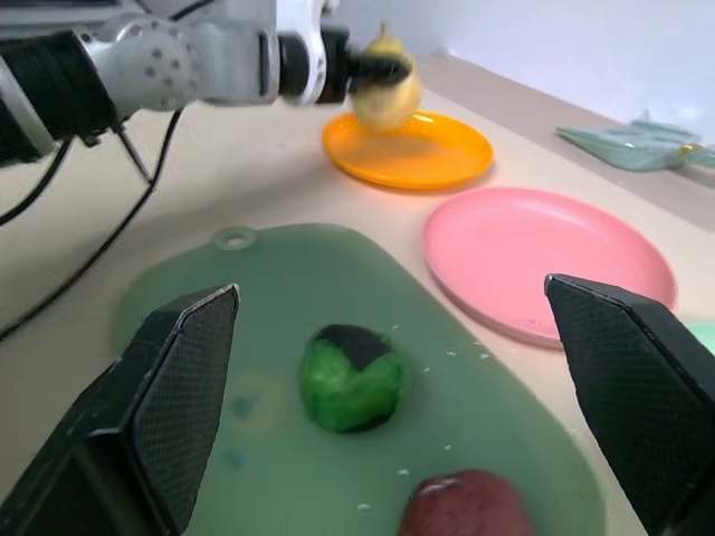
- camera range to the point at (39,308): 302 mm
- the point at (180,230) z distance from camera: 381 mm
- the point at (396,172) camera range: 474 mm
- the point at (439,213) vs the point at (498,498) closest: the point at (498,498)
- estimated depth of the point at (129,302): 310 mm
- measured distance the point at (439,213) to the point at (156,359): 357 mm
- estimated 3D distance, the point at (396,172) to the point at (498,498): 360 mm
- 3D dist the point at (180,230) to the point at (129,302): 92 mm
